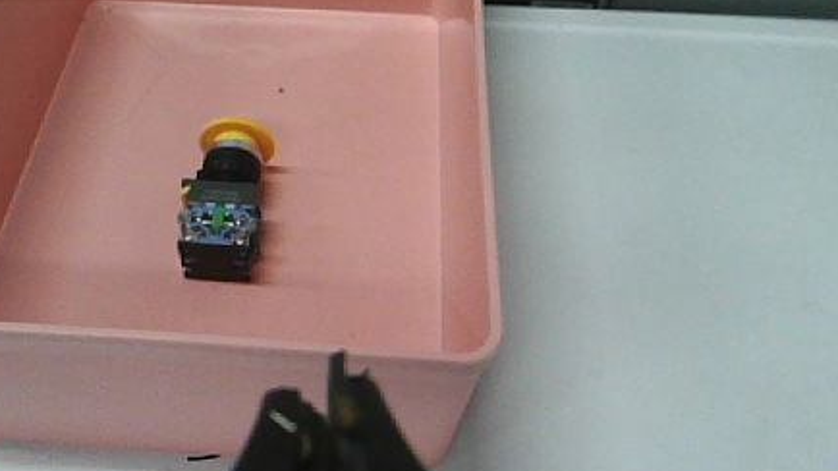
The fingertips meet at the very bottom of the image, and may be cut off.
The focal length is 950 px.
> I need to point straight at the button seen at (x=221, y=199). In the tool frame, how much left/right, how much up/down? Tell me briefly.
It's 1.8 in to the left and 3.3 in down.
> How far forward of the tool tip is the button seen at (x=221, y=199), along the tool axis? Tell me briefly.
About 12.5 in.
